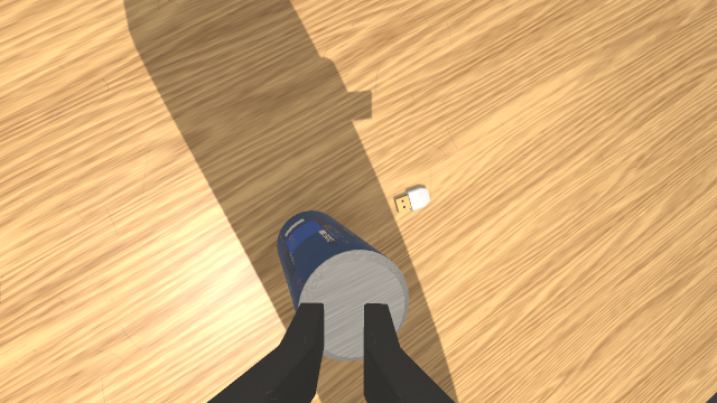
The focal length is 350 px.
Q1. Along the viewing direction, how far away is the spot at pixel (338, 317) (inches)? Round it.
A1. approx. 6 in

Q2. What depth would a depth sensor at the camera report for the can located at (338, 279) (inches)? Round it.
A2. approx. 6 in

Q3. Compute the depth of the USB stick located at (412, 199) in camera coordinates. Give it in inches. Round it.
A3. approx. 12 in

